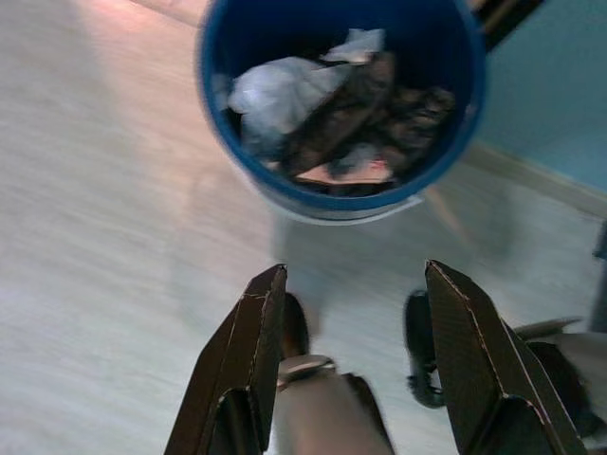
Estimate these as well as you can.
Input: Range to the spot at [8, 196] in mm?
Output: The camera is separated from the spot at [8, 196] by 582 mm.
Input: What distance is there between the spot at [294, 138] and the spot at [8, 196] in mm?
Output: The Euclidean distance from the spot at [294, 138] to the spot at [8, 196] measures 456 mm.
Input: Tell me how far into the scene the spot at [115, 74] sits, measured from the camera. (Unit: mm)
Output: The camera is separated from the spot at [115, 74] by 611 mm.
